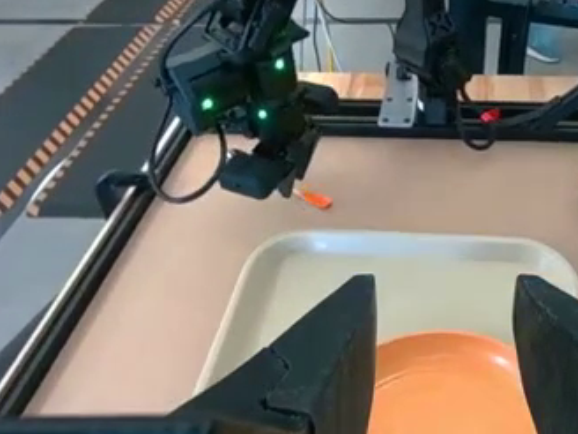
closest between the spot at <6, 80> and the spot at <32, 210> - the spot at <32, 210>
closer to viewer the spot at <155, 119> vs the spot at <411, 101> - the spot at <411, 101>
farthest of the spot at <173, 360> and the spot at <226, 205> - the spot at <226, 205>
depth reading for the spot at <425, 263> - 0.630 m
